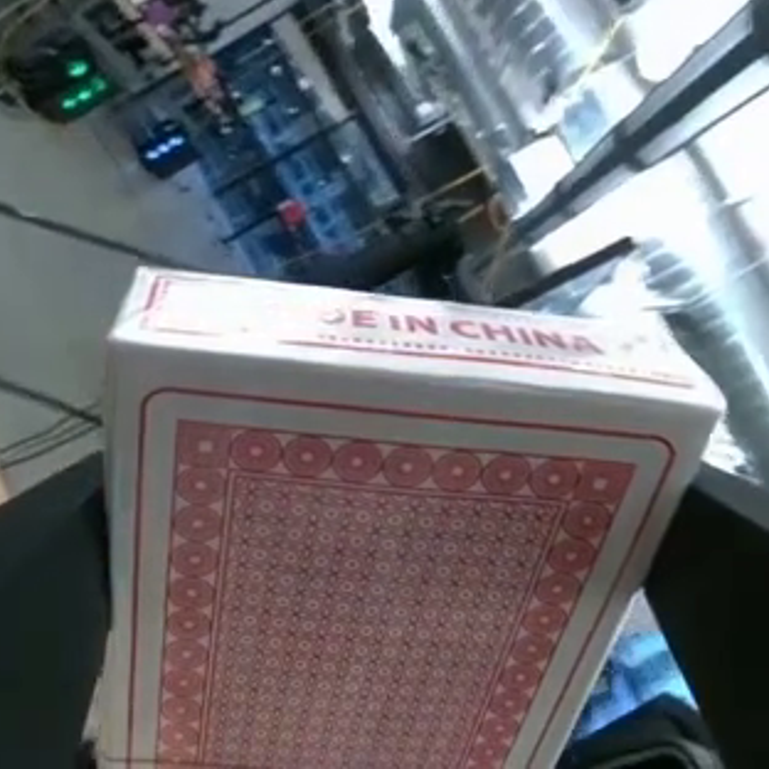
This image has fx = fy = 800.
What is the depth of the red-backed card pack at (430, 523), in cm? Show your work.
Real span ≈ 6.4 cm
Edges: (108, 517), (667, 529)
Span in the image = sqrt((667 - 108)^2 + (529 - 517)^2) = 559 px
Distance = focal length * real span / span in the image = 800 * 6.4 / 559 = 9.2 cm
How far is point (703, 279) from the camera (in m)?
4.135
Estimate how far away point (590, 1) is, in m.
4.249
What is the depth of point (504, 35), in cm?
484.4
